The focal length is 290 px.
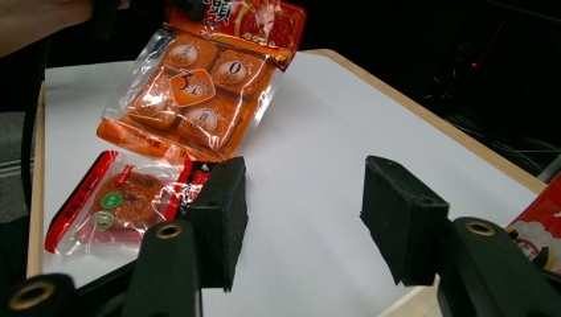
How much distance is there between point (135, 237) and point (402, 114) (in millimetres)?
421

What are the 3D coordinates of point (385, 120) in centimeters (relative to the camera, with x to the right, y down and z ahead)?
(16.5, -5.9, 44.9)

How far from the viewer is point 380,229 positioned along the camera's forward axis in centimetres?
9.0

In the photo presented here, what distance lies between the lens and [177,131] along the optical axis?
0.326 metres

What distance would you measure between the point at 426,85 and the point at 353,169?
4.696 ft

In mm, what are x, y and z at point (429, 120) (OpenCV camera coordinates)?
(253, -64, 485)

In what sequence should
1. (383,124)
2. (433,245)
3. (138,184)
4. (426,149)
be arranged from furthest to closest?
1. (383,124)
2. (426,149)
3. (138,184)
4. (433,245)

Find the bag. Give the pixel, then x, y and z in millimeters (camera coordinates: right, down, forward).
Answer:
(200,79), at (-95, -94, 343)

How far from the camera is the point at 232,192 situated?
80 millimetres

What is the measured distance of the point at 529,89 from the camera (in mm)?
1271

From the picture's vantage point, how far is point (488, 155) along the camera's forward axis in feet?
1.398

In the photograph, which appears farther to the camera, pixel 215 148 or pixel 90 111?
pixel 90 111

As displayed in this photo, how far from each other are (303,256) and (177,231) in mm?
205

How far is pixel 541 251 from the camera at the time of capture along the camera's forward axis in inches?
7.79

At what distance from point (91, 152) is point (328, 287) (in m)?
0.289

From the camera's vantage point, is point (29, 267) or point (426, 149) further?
point (426, 149)

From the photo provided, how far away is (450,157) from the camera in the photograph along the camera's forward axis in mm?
394

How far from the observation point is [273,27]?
35.3cm
